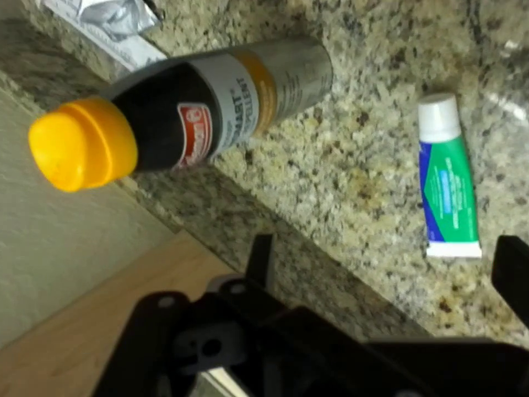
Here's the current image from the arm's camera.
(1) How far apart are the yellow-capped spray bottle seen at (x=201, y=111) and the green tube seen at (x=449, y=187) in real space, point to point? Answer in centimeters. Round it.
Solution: 17 centimeters.
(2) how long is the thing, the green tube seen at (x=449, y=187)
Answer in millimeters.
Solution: 115 millimeters.
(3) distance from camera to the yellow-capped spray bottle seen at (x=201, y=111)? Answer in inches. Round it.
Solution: 7 inches.
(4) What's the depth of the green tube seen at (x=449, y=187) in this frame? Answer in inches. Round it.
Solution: 10 inches.
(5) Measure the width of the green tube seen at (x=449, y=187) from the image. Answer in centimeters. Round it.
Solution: 3 centimeters.
